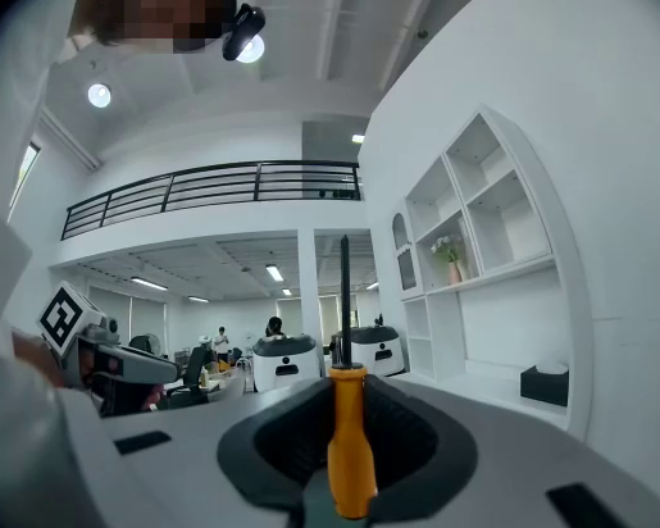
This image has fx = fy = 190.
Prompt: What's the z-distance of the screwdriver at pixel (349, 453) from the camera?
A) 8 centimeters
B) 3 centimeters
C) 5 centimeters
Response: A) 8 centimeters

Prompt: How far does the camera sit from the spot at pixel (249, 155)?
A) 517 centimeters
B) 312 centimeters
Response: B) 312 centimeters

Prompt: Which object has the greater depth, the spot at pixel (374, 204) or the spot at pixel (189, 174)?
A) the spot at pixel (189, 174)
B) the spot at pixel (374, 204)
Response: A) the spot at pixel (189, 174)

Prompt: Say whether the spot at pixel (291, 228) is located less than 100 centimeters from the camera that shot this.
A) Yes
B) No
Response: B) No

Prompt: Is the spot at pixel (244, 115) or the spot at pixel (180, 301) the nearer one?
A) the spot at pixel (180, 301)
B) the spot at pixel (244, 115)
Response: B) the spot at pixel (244, 115)

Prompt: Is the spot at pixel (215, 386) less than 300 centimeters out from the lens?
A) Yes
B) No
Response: A) Yes

